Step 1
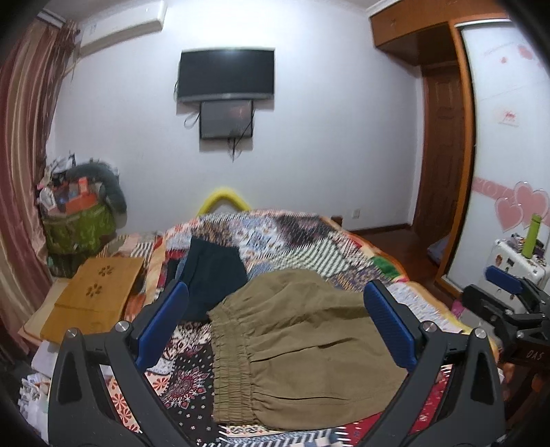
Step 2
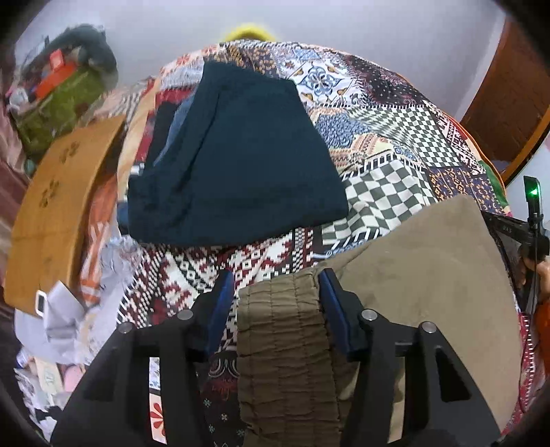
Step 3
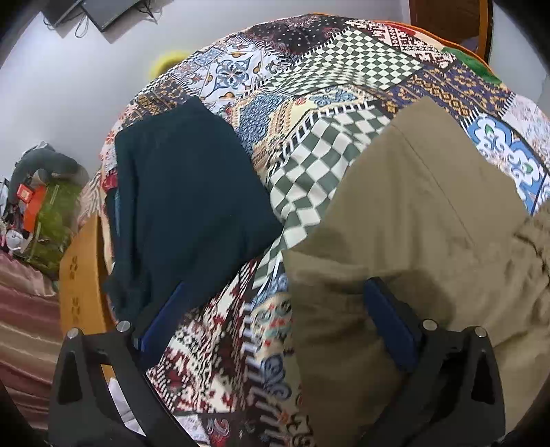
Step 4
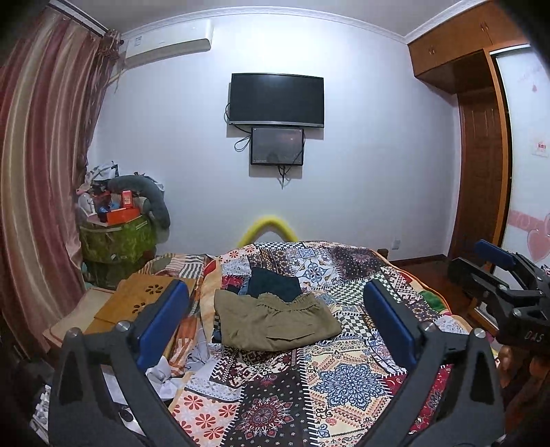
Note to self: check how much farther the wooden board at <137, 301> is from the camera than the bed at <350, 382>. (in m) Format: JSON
{"answer_m": 0.35}
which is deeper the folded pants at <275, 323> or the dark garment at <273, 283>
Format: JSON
{"answer": "dark garment"}
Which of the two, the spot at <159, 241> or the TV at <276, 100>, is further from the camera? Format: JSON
{"answer": "spot at <159, 241>"}
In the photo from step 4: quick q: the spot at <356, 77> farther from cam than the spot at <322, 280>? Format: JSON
{"answer": true}
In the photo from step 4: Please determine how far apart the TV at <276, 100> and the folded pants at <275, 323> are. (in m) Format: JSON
{"answer_m": 1.49}
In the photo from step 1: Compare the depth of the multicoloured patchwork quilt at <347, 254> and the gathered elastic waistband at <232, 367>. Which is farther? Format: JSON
{"answer": "multicoloured patchwork quilt"}
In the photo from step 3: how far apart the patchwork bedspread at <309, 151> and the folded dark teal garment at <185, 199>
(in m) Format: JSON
{"answer_m": 0.15}
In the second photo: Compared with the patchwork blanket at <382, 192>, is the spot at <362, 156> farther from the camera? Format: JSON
{"answer": true}
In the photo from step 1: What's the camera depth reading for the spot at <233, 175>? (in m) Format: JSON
{"answer_m": 1.62}
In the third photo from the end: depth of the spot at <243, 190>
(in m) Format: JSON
{"answer_m": 0.23}
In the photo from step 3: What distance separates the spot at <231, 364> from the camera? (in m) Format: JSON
{"answer_m": 0.12}
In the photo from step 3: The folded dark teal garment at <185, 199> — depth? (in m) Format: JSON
{"answer_m": 0.23}
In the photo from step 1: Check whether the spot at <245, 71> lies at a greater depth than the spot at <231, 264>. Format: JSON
{"answer": true}
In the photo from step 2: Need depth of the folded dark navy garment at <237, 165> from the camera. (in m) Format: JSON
{"answer_m": 0.24}
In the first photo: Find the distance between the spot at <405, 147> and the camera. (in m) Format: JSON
{"answer_m": 1.92}
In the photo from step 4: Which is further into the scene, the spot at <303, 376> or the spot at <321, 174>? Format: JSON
{"answer": "spot at <321, 174>"}
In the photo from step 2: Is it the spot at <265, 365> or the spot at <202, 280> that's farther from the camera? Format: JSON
{"answer": "spot at <202, 280>"}
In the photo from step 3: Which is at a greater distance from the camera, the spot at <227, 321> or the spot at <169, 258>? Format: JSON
{"answer": "spot at <169, 258>"}
